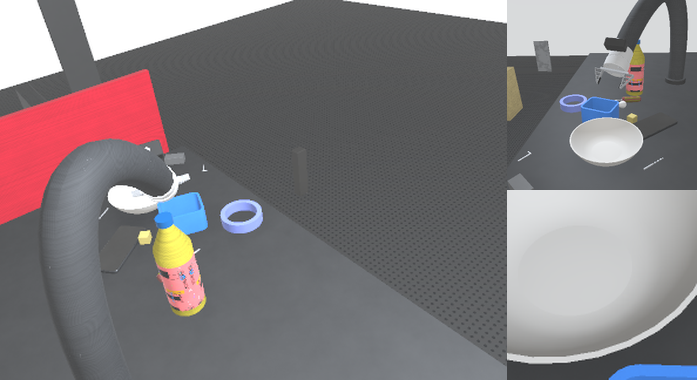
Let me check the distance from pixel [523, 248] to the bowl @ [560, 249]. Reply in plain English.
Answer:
The real-world distance between pixel [523, 248] and the bowl @ [560, 249] is approximately 2.5 centimetres.
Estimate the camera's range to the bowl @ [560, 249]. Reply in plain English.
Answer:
The depth of the bowl @ [560, 249] is 28.2 centimetres.
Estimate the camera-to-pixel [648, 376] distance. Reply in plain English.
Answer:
From where the picture was taken, pixel [648, 376] is about 17.4 centimetres away.
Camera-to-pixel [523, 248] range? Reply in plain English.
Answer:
The z-distance from the camera to pixel [523, 248] is 28.4 centimetres.
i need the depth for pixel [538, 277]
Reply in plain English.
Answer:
The camera is separated from pixel [538, 277] by 26.9 centimetres.
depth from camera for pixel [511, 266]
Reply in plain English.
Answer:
The camera sees pixel [511, 266] at a depth of 27.5 centimetres.
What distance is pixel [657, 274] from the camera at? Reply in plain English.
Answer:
The distance between the lens and pixel [657, 274] is 25.7 centimetres.
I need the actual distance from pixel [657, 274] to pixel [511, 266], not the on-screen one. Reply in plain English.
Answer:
Going straight from pixel [657, 274] to pixel [511, 266] covers 9.6 centimetres.
